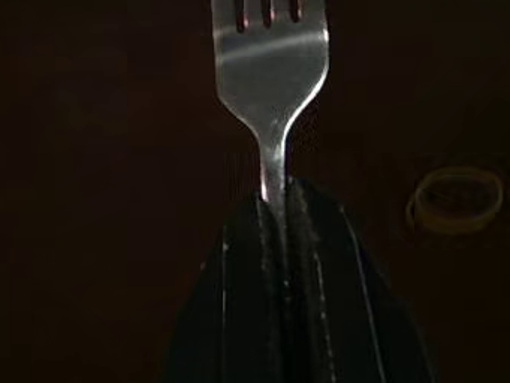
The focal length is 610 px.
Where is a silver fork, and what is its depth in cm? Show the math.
Position in the image: (271, 54)
Endpoints: (216, 55), (326, 47)
Size in the image = √((326 - 216)² + (55 - 47)²) = 110 px
Real size ≈ 2.2 cm
Distance from the camera = focal length × real size / size in the image = 610 × 2.2 / 110 = 12.2 cm
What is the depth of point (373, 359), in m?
0.07
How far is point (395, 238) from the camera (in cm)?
27.3
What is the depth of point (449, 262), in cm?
25.9
